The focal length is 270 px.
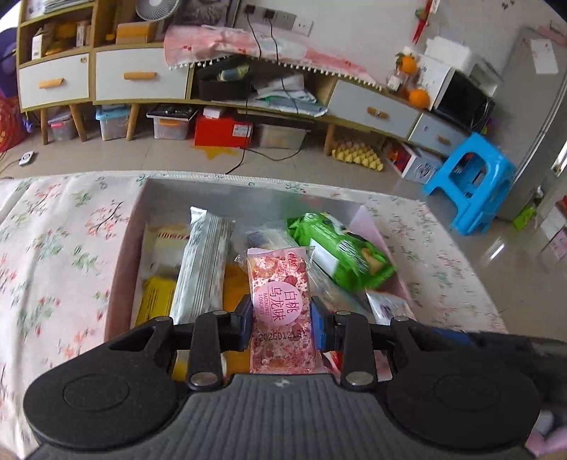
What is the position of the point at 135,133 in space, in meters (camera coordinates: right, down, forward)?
(-0.601, -0.445, 0.909)

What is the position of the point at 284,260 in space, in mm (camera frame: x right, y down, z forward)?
(2, 12, 155)

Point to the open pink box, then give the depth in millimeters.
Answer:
(127, 276), 178 millimeters

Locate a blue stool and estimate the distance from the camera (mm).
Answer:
(471, 180), 1253 mm

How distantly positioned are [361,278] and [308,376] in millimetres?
163

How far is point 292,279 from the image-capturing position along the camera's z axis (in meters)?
0.148

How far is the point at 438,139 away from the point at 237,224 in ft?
4.346

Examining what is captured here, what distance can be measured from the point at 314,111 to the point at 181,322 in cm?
97.4

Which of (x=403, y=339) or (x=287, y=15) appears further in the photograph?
(x=287, y=15)

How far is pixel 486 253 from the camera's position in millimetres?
1085

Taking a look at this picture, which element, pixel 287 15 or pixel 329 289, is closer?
pixel 329 289

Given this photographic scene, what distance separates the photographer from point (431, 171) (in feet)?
4.090

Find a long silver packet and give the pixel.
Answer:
(204, 269)

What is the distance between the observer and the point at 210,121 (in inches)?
35.49

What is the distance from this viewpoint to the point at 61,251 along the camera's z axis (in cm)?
19.2

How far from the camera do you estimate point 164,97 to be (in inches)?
30.89

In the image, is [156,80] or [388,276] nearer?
[388,276]

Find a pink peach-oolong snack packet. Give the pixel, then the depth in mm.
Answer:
(280, 311), 138 mm

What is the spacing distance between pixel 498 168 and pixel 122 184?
138.1 cm

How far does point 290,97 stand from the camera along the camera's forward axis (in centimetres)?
88.4

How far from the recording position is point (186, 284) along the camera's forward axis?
0.537 feet
